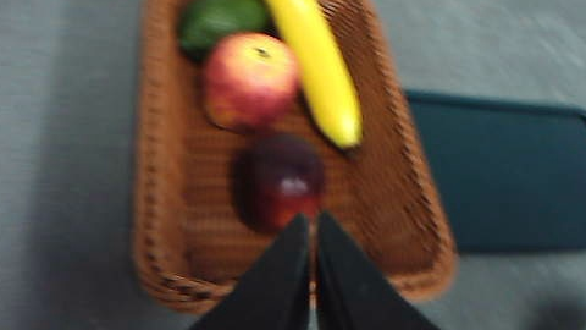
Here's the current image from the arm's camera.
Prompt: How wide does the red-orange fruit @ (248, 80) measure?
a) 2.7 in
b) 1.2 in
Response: a

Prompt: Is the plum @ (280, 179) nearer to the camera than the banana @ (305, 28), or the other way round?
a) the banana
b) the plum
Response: b

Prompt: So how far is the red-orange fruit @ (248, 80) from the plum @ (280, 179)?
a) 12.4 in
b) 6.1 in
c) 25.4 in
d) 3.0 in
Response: d

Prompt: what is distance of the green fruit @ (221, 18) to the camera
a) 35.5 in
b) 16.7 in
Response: b

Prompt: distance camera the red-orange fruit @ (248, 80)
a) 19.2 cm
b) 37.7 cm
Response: b

